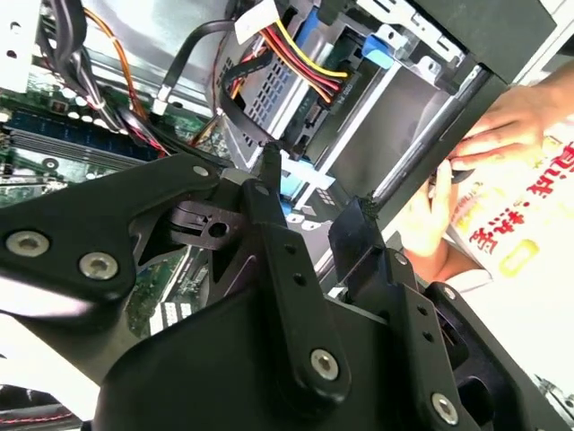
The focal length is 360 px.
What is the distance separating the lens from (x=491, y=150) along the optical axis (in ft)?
1.392

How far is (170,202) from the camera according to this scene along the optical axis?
0.296ft

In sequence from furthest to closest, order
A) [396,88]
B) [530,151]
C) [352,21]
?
1. [530,151]
2. [396,88]
3. [352,21]

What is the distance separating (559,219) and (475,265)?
16.1 cm

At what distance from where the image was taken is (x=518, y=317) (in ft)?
2.136

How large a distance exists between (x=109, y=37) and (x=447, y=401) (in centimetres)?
28.8

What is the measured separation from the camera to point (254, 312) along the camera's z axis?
0.075 m

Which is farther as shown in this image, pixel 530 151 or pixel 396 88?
pixel 530 151

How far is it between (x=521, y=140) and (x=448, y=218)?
127 mm

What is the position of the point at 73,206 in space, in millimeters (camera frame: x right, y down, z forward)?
(-43, -2, 73)

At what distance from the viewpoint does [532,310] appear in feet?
2.073

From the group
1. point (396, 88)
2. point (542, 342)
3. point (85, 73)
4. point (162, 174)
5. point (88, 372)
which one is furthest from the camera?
point (542, 342)

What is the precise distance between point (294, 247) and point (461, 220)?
0.703 metres

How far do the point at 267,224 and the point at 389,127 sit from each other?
199mm

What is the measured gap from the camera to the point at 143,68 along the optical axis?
0.955ft

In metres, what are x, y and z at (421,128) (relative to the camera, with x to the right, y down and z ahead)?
(0.086, -0.054, 0.224)

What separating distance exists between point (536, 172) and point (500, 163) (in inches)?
10.24

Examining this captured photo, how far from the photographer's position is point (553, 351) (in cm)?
66.2

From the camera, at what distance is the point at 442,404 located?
0.067 metres

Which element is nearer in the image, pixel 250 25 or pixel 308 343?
pixel 308 343

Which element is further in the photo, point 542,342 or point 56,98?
point 542,342

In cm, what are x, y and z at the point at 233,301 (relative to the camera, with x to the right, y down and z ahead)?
(-1.1, 1.9, 7.6)

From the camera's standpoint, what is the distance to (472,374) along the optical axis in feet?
0.315
